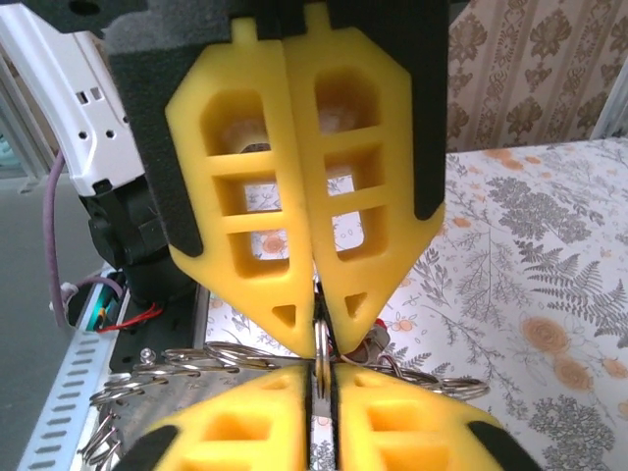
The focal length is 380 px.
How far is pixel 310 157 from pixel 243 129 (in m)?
0.014

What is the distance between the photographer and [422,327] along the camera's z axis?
1.219ft

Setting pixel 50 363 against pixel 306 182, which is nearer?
pixel 306 182

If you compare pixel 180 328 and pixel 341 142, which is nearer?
pixel 341 142

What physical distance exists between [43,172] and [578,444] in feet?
2.515

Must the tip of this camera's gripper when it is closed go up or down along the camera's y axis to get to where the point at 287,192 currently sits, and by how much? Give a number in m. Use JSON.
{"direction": "up", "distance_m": 0.043}

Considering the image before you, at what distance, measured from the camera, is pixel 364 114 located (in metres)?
0.069

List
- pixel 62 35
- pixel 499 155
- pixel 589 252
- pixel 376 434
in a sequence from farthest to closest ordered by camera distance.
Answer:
1. pixel 499 155
2. pixel 589 252
3. pixel 62 35
4. pixel 376 434

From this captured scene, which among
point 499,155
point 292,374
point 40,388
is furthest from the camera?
point 499,155

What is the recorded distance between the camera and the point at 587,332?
0.360m

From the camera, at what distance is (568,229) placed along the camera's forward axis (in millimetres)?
476

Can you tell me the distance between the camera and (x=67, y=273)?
0.446 meters

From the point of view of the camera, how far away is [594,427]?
0.964 feet

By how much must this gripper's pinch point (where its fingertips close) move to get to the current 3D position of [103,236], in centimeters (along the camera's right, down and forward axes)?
(-17.6, -3.4, 21.8)

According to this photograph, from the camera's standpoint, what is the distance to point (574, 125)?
72.7cm

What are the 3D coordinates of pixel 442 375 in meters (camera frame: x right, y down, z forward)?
(0.109, 0.122, 0.332)

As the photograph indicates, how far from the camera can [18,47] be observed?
0.260 m

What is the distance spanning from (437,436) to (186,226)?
0.177ft

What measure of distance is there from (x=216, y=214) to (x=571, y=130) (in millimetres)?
864

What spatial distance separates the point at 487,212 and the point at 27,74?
0.500m

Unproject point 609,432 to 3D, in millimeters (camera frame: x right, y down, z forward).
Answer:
(225, 151, 291)

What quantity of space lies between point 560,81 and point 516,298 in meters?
0.487

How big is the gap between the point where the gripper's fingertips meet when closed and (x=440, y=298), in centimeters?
33.2

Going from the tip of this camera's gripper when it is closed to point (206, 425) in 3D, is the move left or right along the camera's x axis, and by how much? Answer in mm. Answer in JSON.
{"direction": "left", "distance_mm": 20}

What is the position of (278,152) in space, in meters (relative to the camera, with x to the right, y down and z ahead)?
(-0.006, -0.013, 0.062)

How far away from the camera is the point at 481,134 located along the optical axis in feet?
2.342

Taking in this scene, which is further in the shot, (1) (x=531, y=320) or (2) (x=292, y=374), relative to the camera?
(1) (x=531, y=320)
